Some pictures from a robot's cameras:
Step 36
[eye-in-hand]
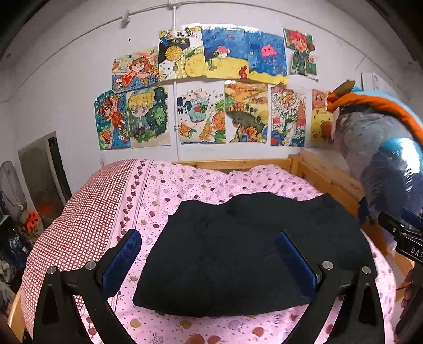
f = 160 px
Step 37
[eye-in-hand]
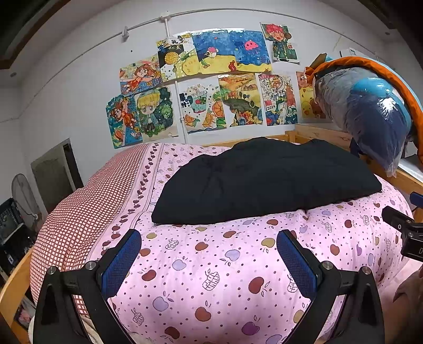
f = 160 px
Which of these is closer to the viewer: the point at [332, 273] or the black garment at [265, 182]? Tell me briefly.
Looks like the point at [332, 273].

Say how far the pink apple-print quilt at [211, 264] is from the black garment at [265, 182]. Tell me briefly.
About 16.6 cm apart.

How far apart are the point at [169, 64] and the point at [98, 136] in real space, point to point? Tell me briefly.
About 73.1 cm, straight-line.

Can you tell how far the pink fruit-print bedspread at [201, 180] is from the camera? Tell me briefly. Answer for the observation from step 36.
About 66.7 cm from the camera.

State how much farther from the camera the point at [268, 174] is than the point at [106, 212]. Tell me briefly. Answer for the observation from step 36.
Just about 28.1 cm.

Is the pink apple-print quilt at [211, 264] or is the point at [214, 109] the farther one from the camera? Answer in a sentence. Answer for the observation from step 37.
My answer is the point at [214, 109].

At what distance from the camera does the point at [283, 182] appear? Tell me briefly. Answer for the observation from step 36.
Maybe 61.9 cm.

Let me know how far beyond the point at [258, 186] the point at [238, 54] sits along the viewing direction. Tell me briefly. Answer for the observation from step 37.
53.6 cm behind.

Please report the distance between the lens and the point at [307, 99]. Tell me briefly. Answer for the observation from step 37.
Roughly 92.5 cm from the viewpoint.

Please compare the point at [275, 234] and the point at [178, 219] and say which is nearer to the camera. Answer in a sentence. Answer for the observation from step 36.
The point at [275, 234] is nearer.

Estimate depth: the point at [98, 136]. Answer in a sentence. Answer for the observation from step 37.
It's about 99.3 cm away.

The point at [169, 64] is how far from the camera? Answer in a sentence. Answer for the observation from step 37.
It's 82.3 cm away.

